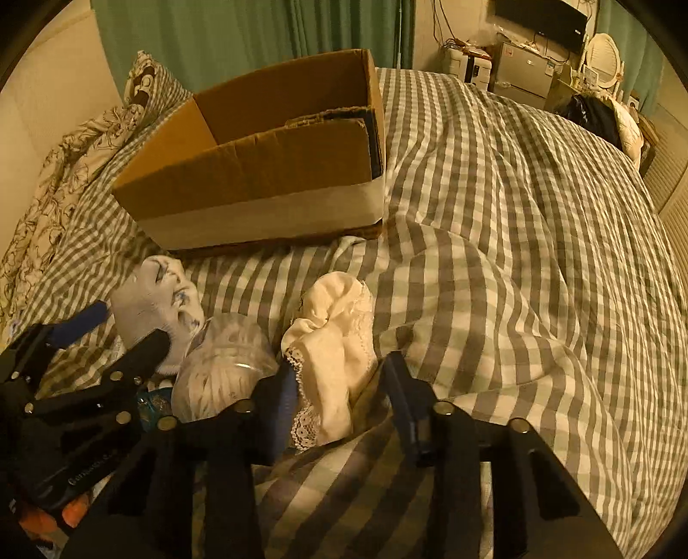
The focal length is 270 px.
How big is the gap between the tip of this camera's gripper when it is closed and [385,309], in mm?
39

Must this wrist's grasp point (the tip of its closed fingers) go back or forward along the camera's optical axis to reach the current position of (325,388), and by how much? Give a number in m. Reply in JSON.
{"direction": "back", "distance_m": 0.025}

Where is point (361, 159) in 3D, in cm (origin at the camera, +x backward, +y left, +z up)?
(-13.8, -1.0, 7.3)

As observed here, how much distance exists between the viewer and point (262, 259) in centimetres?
21.5

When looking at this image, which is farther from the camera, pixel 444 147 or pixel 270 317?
pixel 444 147

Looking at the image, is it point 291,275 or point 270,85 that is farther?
point 270,85

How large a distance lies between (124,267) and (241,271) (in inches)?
6.66

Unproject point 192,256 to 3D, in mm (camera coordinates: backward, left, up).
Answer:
(-228, 147, 31)

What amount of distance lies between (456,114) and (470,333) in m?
0.327

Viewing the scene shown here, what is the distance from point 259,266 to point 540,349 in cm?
21.1

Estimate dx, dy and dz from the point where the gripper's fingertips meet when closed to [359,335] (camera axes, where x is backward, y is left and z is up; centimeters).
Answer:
(0.5, -0.7, 1.4)

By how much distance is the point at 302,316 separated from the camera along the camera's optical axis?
0.139 meters

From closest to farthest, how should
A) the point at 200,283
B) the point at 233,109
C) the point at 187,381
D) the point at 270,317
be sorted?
1. the point at 187,381
2. the point at 270,317
3. the point at 200,283
4. the point at 233,109

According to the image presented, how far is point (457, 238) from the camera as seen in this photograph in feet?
0.564

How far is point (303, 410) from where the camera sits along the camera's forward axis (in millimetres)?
107

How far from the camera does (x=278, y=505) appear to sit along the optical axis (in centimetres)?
7.0

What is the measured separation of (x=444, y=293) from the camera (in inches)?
5.53

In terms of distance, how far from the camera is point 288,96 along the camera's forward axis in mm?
242

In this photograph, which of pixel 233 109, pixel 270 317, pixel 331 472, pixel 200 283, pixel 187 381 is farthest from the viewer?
pixel 233 109

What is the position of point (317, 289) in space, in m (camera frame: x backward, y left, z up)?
(-0.142, 0.014, -0.001)

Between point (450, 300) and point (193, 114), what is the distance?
34.0 centimetres

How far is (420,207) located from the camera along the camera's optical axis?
233 millimetres

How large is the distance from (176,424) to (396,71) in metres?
0.600

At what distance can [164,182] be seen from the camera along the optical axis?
14.0 cm

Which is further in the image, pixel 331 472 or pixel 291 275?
pixel 291 275

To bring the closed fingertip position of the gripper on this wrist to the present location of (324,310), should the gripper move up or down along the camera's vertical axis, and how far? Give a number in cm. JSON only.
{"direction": "up", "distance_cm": 2.5}

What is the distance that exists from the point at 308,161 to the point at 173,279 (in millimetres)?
113
